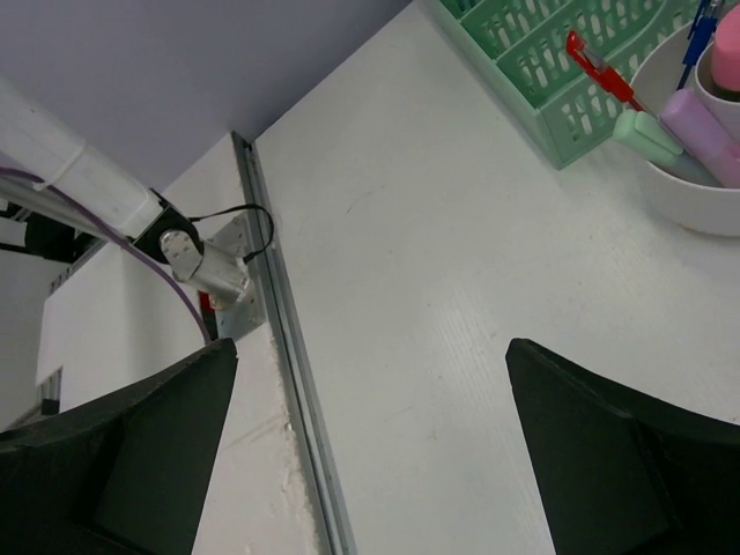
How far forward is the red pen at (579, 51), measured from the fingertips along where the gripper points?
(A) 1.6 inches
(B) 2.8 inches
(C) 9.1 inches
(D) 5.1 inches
C
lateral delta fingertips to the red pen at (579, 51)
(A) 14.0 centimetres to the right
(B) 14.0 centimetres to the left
A
